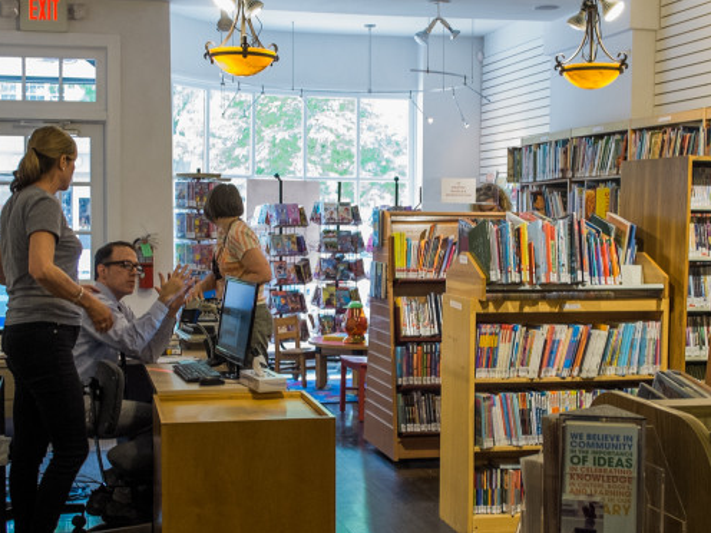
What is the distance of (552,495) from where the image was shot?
69.8 inches

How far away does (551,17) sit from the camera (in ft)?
34.4

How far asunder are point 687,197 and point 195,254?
20.1 feet

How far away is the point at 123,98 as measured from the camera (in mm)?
8902

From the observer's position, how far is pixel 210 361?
16.6 ft

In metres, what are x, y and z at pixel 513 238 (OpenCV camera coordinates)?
(0.79, -0.14, 4.90)

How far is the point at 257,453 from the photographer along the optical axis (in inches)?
144

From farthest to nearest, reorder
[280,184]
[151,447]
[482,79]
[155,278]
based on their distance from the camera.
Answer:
[482,79] > [280,184] > [155,278] > [151,447]

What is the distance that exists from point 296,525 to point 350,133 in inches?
415

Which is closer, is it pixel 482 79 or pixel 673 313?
pixel 673 313

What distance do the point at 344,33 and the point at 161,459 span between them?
10.6 m

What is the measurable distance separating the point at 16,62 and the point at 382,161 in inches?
243

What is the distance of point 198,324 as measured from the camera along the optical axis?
19.3ft

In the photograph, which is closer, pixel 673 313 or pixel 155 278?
pixel 673 313

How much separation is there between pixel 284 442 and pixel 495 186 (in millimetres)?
6428

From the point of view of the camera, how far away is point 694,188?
653 cm

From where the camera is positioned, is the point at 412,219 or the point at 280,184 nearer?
the point at 412,219

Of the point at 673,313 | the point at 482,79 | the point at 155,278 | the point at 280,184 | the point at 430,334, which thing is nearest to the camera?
the point at 673,313

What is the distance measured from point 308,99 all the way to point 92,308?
9.95m

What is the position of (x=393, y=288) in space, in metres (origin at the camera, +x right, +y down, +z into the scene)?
(0.26, 0.15, 6.61)

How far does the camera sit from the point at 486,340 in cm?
498

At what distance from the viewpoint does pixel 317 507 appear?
12.2 ft

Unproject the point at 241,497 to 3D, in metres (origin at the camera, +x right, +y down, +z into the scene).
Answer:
(-0.43, 0.87, 3.65)
